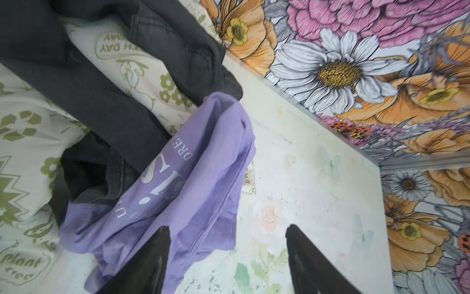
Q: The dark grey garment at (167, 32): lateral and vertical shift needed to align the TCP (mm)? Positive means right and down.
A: [-67, -107]
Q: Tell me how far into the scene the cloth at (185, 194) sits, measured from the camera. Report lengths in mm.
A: 160
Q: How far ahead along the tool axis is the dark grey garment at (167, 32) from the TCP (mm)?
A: 157
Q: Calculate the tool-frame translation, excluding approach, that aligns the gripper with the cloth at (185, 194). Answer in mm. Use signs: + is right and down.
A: [-41, 27]
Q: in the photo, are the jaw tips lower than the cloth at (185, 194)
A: yes
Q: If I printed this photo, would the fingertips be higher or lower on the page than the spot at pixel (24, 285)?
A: higher
